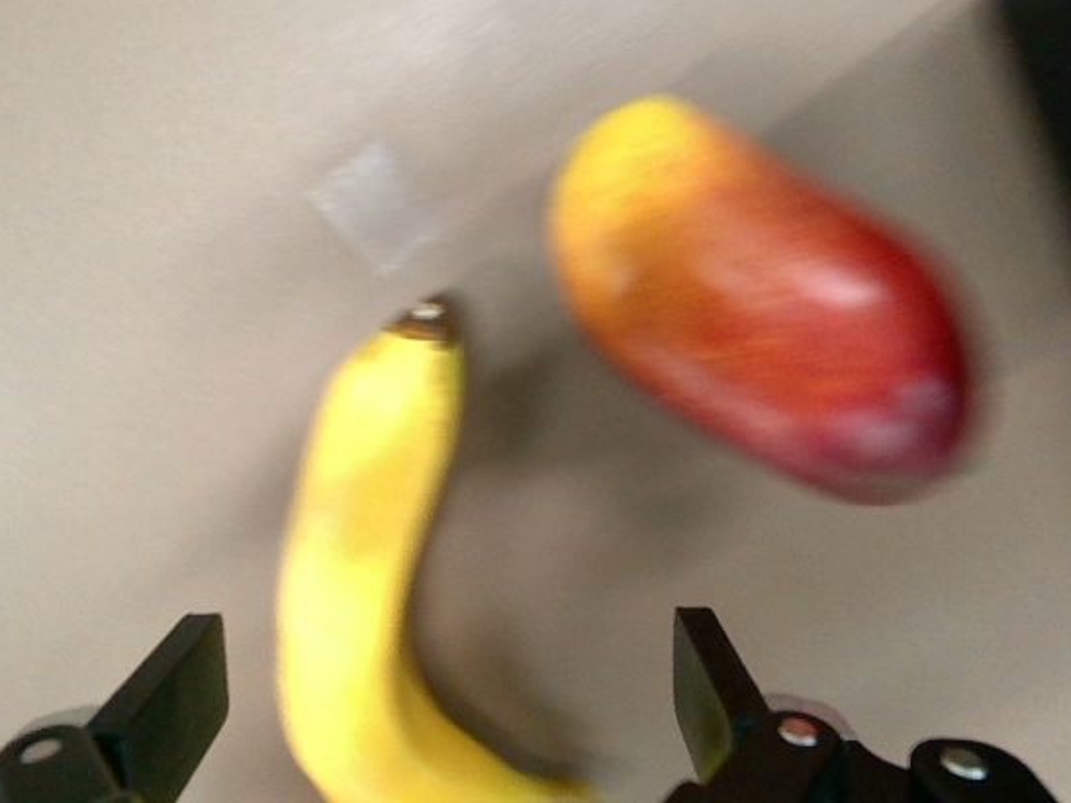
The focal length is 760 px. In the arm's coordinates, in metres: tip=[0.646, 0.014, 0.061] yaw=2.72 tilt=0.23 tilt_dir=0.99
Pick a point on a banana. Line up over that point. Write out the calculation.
Banana: at (371, 739)
Spot straight below the gripper: (475, 478)
Offset right in the image ≈ -0.029 m
Offset up in the image ≈ -0.061 m
Image right, in the arm's axes = (cos(yaw), sin(yaw)) = (cos(2.72), sin(2.72)) = (-0.912, 0.409)
Image up, in the arm's axes = (-sin(yaw), cos(yaw)) = (-0.409, -0.912)
Move = offset right × image right + offset up × image up = -0.029 × (-0.912, 0.409) + (-0.061) × (-0.409, -0.912) = (0.051, 0.044) m
Goal = tip + move = (0.646, 0.014) + (0.051, 0.044) = (0.697, 0.058) m
Distance to move = √(0.051² + 0.044²) = 0.067 m
Lined up before moving (within 0.02 m)? 0.067 ≥ 0.02, so no
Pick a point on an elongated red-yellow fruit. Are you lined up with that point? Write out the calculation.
Elongated red-yellow fruit: at (776, 314)
Spot straight below the gripper: (475, 478)
Offset right in the image ≈ 0.067 m
Offset up in the image ≈ 0.066 m
Image right, in the arm's axes = (cos(yaw), sin(yaw)) = (cos(2.72), sin(2.72)) = (-0.912, 0.409)
Image up, in the arm's axes = (-sin(yaw), cos(yaw)) = (-0.409, -0.912)
Move = offset right × image right + offset up × image up = 0.067 × (-0.912, 0.409) + 0.066 × (-0.409, -0.912) = (-0.088, -0.033) m
Goal = tip + move = (0.646, 0.014) + (-0.088, -0.033) = (0.558, -0.019) m
Distance to move = √((-0.088)² + (-0.033)²) = 0.094 m
Lined up (within 0.02 m)? 0.094 ≥ 0.02, so no
